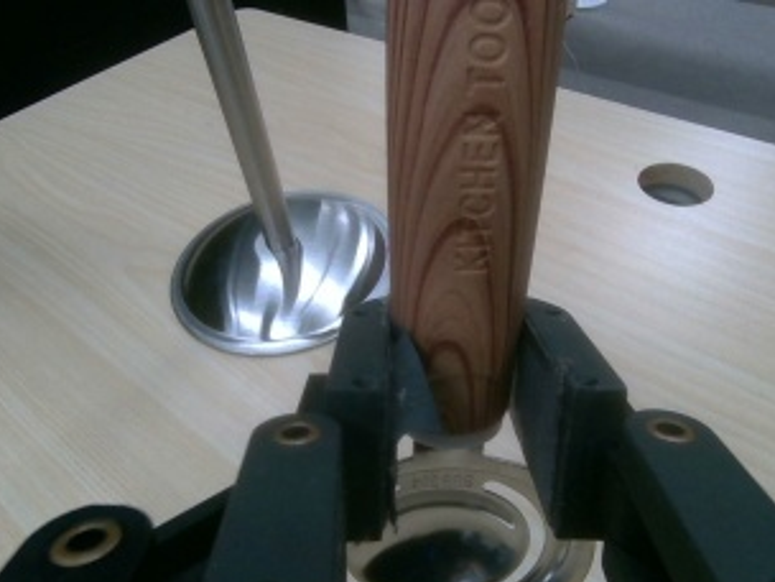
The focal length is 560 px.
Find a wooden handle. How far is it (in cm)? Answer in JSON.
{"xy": [472, 47], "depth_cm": 7.3}
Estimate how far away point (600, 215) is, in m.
0.368
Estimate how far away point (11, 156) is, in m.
0.466
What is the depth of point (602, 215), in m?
0.368
